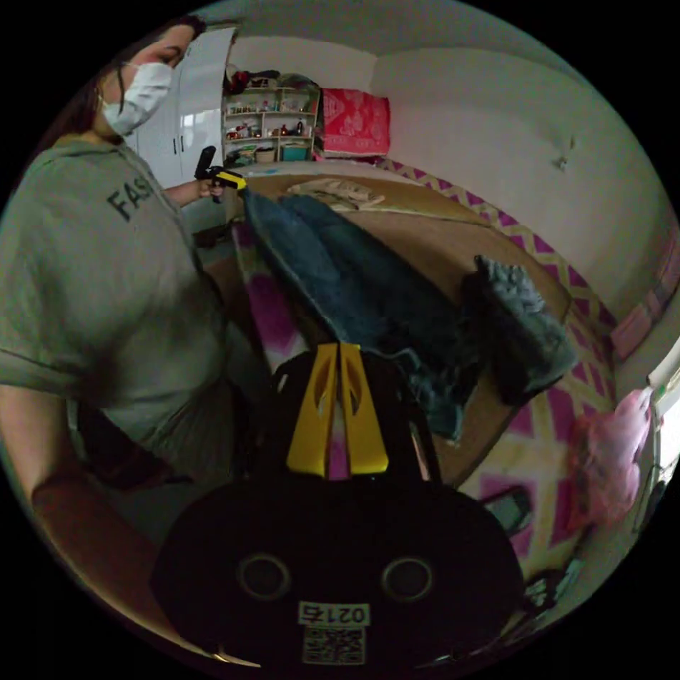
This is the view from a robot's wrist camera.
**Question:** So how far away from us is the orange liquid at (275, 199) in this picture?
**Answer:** I can't spot any orange liquid.

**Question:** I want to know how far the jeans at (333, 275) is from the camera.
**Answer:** Its depth is about 49.7 cm.

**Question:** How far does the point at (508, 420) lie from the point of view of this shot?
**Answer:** Approximately 32.2 cm.

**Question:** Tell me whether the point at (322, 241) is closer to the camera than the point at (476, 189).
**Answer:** Yes.

